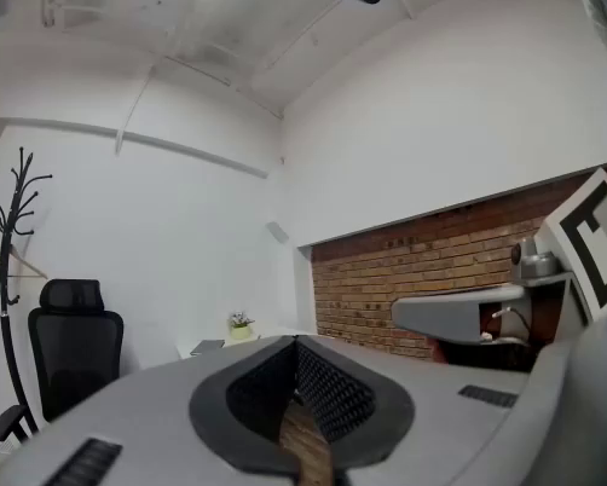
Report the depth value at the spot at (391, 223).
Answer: 1.148 m
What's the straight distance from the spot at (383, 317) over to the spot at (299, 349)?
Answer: 1.330 m
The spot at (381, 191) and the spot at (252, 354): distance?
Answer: 1.288 m
